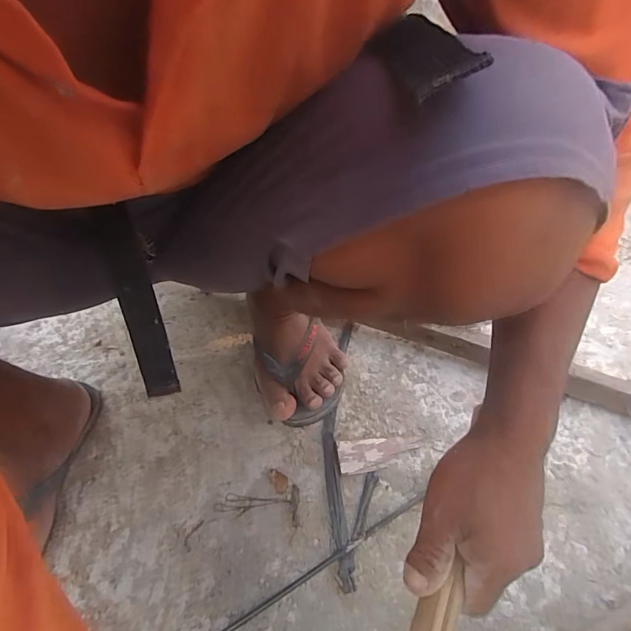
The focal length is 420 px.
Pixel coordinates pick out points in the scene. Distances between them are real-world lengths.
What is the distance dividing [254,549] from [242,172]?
0.345 meters

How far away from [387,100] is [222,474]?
0.400m

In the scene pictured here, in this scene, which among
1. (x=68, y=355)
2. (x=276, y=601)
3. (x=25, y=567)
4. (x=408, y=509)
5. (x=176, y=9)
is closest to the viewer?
(x=176, y=9)

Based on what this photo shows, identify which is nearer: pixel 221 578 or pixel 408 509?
pixel 221 578

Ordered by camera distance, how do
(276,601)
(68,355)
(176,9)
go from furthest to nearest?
(68,355) > (276,601) > (176,9)

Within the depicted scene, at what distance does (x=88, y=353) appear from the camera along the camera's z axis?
0.560 m

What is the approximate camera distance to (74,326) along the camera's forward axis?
1.936 feet

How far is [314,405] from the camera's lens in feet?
1.554

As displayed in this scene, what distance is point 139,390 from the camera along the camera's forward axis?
523 mm

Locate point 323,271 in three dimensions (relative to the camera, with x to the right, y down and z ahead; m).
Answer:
(0.004, -0.021, 0.217)

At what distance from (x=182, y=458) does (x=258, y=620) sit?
183mm

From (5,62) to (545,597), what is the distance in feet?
1.691

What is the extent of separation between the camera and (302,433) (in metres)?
0.479

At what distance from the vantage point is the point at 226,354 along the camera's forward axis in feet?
1.823

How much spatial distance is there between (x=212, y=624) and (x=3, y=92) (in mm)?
410

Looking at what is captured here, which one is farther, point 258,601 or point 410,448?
point 410,448

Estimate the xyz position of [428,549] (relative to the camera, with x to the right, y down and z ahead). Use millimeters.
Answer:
(68, 141, 238)

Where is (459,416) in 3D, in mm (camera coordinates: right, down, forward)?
(171, 123, 490)

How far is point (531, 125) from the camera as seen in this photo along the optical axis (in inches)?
5.88

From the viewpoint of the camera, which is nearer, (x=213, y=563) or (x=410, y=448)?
(x=213, y=563)

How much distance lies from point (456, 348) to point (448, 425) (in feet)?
0.322

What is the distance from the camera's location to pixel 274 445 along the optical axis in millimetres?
471

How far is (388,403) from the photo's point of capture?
503 mm
